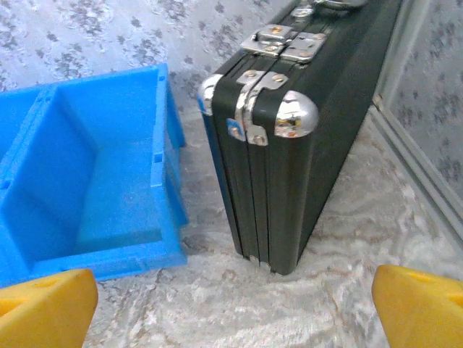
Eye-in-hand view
Operator: Please report the left/right offset of the blue bin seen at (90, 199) from the gripper. In mm, please.
Robot: left 190 mm
Operator: The blue bin — depth, in mm?
Robot: 376 mm
